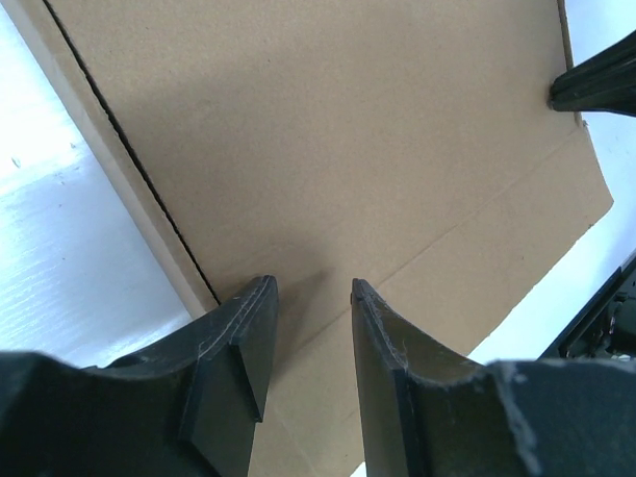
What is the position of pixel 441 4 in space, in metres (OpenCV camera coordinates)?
(0.057, -0.107, 0.185)

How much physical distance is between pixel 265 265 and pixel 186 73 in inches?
2.74

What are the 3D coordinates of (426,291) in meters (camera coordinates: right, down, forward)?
(0.052, 0.025, 0.196)

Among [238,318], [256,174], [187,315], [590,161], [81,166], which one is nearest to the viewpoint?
[238,318]

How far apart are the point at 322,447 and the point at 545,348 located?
0.993ft

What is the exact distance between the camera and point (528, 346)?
367 millimetres

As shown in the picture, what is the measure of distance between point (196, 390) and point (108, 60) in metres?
0.102

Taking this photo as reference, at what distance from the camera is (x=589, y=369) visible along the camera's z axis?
0.109 feet

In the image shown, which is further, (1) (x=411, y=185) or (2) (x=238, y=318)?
(1) (x=411, y=185)

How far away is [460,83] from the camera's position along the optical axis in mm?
197

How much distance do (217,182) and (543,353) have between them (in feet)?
1.217

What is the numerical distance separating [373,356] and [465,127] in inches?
6.30

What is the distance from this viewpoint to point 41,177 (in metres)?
0.163

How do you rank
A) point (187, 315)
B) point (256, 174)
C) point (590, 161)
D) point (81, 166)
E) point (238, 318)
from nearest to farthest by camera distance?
point (238, 318) < point (256, 174) < point (81, 166) < point (187, 315) < point (590, 161)

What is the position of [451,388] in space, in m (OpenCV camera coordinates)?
(0.013, 0.014, 0.038)

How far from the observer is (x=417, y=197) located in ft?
0.621

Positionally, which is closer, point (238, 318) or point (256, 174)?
point (238, 318)

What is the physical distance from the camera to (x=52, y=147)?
0.164 m

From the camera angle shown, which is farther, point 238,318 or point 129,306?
point 129,306

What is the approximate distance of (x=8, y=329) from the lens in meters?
0.163

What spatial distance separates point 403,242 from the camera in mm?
187

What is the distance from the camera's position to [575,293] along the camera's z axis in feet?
1.322

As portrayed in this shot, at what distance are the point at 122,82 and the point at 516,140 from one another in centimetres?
20.0
